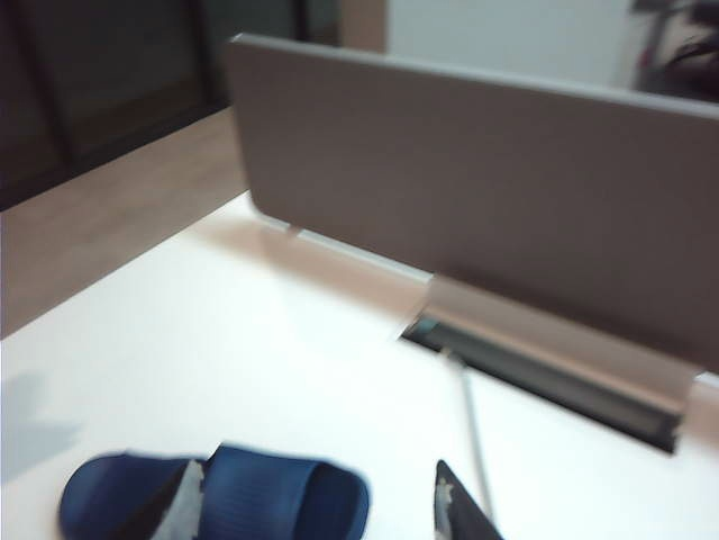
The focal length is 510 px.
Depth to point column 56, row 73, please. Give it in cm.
265 cm
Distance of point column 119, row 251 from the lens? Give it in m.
2.27 m
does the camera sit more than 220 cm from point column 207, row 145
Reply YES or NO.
YES
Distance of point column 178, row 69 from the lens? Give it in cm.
327 cm
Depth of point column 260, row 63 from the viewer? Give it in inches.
31 in
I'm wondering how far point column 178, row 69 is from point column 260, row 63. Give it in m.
2.85 m
